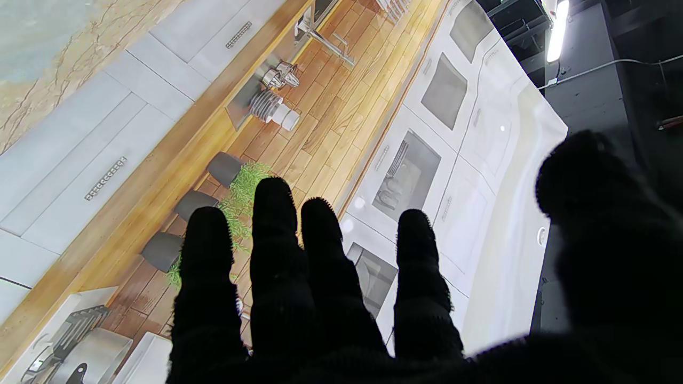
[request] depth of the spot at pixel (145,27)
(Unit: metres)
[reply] 0.448
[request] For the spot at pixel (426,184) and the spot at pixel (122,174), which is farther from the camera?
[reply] spot at pixel (426,184)
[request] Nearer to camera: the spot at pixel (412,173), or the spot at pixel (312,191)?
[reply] spot at pixel (312,191)
